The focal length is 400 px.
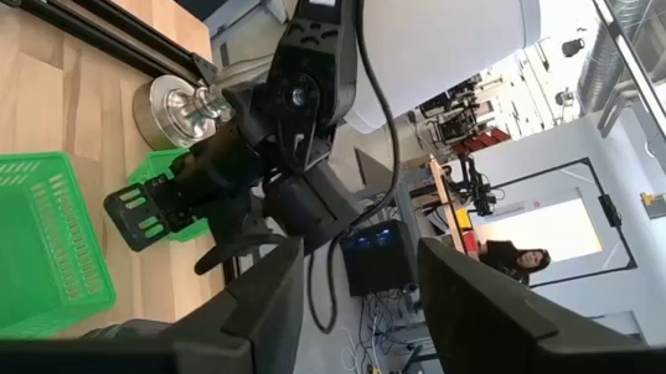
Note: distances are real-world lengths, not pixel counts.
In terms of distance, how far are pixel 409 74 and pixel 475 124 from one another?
4731mm

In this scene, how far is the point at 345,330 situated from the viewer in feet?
9.218

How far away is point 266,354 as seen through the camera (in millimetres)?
69

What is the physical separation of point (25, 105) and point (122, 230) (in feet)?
0.644

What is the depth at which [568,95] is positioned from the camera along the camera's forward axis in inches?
179.41

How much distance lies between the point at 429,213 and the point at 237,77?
10.895 feet

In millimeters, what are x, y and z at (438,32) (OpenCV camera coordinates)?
(98, -145, 382)

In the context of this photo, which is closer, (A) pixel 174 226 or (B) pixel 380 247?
(A) pixel 174 226

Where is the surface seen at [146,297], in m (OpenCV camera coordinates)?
(-0.216, 0.129, 0.453)

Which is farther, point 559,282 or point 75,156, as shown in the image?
point 559,282

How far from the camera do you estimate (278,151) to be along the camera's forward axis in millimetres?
323

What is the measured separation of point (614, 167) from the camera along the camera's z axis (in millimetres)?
4189

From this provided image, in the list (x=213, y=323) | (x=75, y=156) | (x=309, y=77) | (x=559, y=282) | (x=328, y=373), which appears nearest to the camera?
(x=213, y=323)

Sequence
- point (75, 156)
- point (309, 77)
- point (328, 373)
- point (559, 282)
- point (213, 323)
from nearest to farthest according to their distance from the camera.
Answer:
point (213, 323)
point (309, 77)
point (75, 156)
point (328, 373)
point (559, 282)

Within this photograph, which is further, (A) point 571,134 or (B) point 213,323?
(A) point 571,134

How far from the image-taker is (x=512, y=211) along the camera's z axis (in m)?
4.281

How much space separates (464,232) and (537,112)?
2.243 meters

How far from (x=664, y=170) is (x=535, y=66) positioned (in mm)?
1681

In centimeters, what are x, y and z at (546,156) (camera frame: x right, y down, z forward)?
(229.4, -32.6, 442.1)

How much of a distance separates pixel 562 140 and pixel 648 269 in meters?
1.477

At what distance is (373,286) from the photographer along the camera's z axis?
121.39 inches

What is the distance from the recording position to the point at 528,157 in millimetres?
4467

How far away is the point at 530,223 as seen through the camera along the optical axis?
411.5 centimetres
